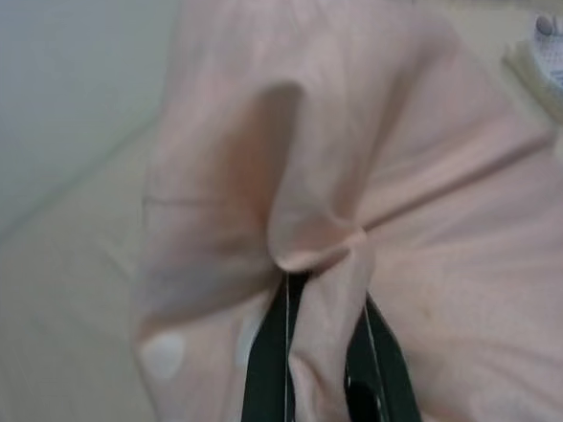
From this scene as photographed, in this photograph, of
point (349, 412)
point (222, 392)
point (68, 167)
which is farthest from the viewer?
point (68, 167)

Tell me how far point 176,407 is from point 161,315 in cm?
2.3

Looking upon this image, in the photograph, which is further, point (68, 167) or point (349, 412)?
point (68, 167)

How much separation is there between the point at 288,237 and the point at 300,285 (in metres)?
0.011

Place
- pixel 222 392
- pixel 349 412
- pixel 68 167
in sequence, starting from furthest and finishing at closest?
pixel 68 167 → pixel 222 392 → pixel 349 412

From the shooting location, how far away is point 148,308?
10.3cm

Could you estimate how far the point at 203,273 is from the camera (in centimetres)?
10.1

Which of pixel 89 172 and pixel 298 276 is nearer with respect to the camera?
pixel 298 276

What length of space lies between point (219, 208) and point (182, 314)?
0.101 feet

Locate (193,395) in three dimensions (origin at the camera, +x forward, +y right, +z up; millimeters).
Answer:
(99, -22, -46)

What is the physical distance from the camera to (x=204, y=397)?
98 millimetres

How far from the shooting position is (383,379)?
67 millimetres

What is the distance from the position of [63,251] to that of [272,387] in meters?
0.956

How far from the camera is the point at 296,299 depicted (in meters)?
0.080

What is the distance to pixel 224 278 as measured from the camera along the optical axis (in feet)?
0.329

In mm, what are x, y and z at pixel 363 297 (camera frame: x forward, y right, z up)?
(77, 16, -17)

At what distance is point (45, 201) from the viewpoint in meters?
0.880

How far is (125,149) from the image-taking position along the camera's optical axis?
2.990 feet

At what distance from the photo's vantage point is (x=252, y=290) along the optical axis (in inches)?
3.94

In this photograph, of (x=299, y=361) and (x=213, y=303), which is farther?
(x=213, y=303)

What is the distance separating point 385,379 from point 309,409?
0.014 meters

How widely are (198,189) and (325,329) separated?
4.6 cm

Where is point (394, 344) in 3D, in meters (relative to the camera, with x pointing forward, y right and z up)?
(0.072, 0.021, -0.025)
